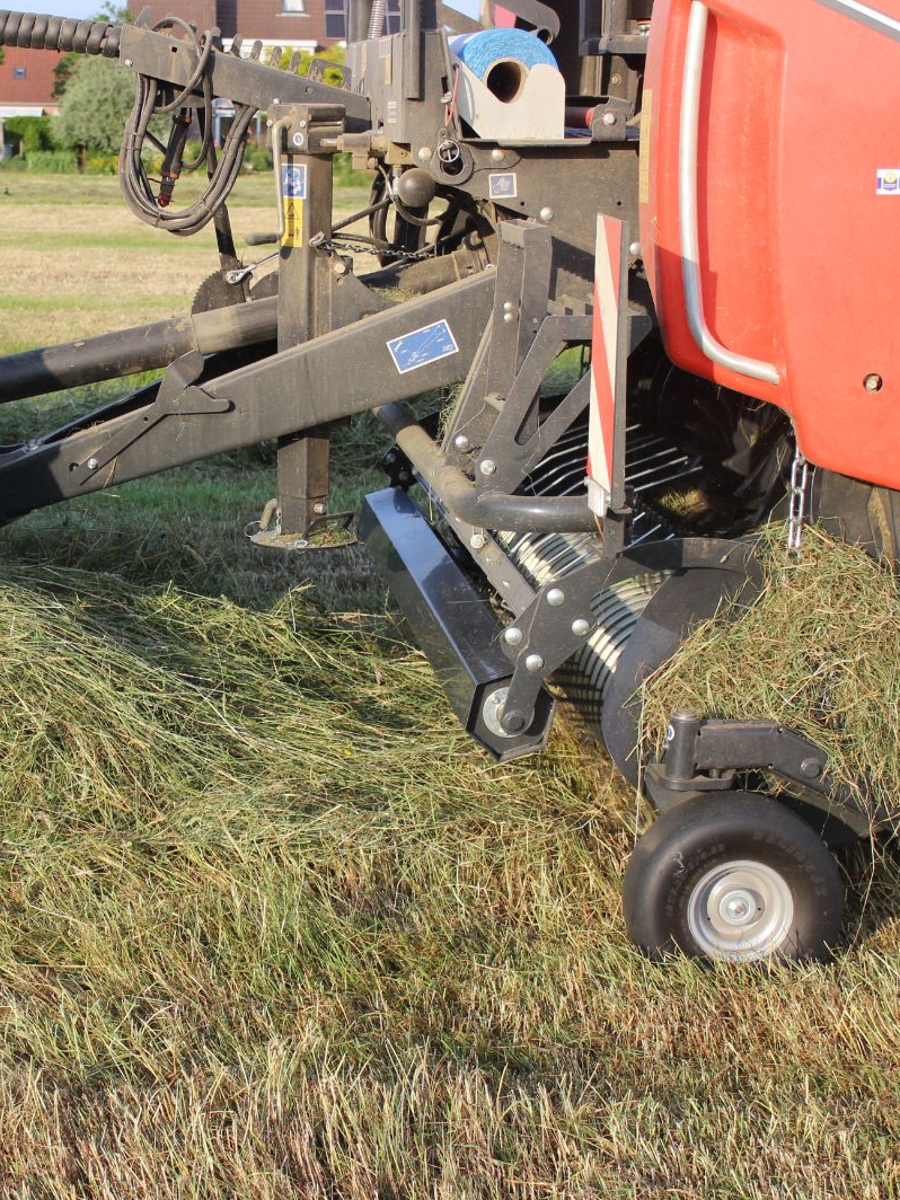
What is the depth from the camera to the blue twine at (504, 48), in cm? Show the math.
Edge pixels: (455, 57), (549, 47)
Actual size across the view ≈ 19.4 cm
Size in pixels = sqrt((549 - 455)^2 + (57 - 47)^2) = 95 px
Focal length ≈ 1560 px
Depth = focal length * actual size / size in pixels = 1560 * 19.4 / 95 = 318.6 cm
